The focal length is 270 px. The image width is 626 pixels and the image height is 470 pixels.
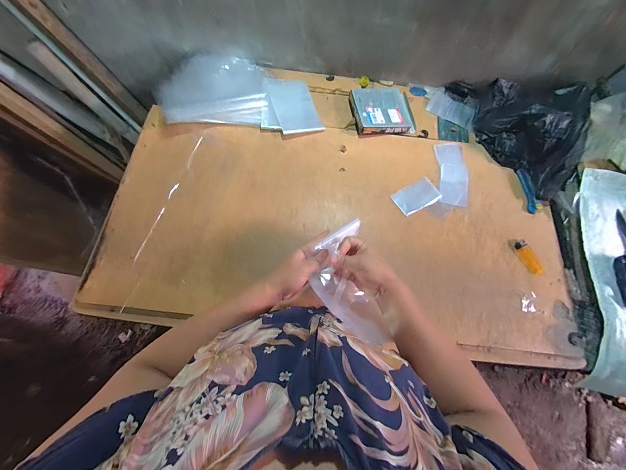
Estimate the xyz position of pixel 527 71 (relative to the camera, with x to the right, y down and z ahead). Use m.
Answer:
(0.565, -0.431, 0.706)

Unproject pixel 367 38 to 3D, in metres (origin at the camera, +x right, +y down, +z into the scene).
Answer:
(0.138, -0.495, 0.674)

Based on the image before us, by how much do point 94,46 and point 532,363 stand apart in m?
1.40

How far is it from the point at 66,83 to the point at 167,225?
748 millimetres

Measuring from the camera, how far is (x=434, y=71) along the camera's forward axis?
72.5cm

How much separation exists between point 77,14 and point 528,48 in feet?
3.85

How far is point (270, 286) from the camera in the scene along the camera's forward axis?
1.334ft

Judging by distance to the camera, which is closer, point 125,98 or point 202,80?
point 202,80

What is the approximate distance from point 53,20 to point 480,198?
1229 millimetres

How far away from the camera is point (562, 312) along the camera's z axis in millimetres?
569

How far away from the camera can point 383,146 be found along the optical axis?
695 millimetres

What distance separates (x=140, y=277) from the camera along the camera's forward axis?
54.8 centimetres

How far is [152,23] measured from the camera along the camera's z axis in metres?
0.72

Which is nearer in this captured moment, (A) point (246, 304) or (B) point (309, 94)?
(A) point (246, 304)

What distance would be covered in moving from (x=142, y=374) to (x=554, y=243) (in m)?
0.82

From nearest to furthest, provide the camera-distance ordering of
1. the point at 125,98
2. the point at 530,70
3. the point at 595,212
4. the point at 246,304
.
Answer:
1. the point at 246,304
2. the point at 595,212
3. the point at 530,70
4. the point at 125,98

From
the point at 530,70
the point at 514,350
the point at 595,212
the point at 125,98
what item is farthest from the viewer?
the point at 125,98

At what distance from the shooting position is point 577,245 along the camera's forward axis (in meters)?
0.62

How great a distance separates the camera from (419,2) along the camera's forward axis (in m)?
0.58

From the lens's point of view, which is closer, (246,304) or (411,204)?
(246,304)

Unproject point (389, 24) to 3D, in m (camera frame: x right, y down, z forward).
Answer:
(0.181, -0.501, 0.636)

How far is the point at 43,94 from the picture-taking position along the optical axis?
99.0 cm

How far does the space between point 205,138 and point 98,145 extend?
889mm
